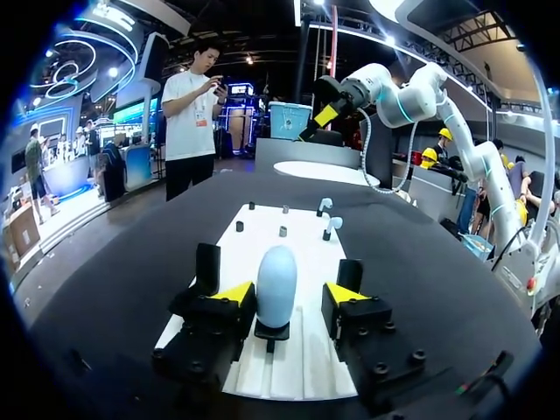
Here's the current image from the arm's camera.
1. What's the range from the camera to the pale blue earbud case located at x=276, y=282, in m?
0.090 m
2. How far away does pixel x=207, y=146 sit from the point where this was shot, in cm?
106.1 cm
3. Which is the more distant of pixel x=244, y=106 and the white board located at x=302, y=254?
pixel x=244, y=106
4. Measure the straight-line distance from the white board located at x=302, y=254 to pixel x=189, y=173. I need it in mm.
1102 mm
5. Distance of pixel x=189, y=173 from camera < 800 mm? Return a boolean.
false
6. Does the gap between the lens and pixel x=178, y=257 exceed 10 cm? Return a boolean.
true
